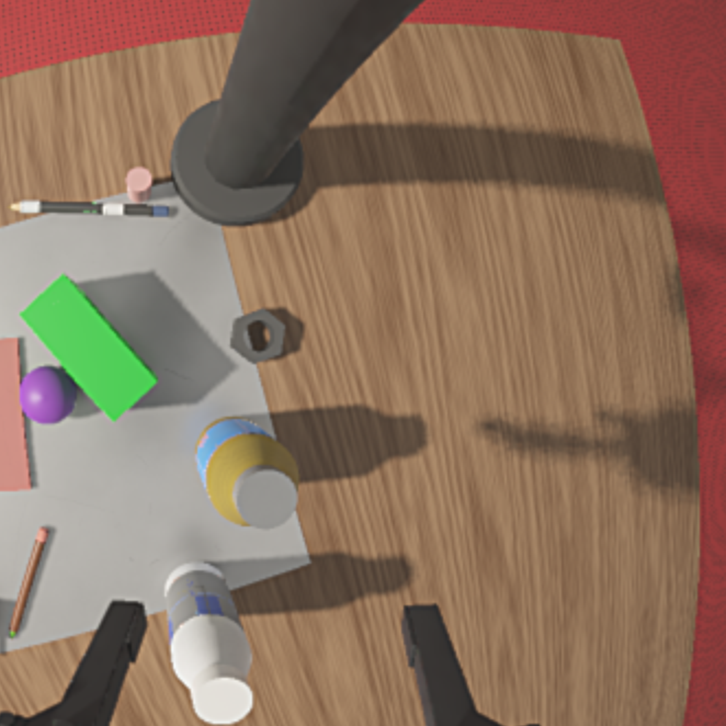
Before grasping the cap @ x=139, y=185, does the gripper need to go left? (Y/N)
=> Y
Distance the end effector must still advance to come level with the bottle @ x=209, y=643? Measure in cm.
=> 10 cm
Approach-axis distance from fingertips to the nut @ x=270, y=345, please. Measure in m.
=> 0.24 m
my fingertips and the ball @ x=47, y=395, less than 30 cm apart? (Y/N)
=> Y
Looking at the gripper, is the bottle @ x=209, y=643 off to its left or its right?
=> left
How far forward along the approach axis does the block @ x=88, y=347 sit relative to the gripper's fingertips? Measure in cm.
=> 17 cm
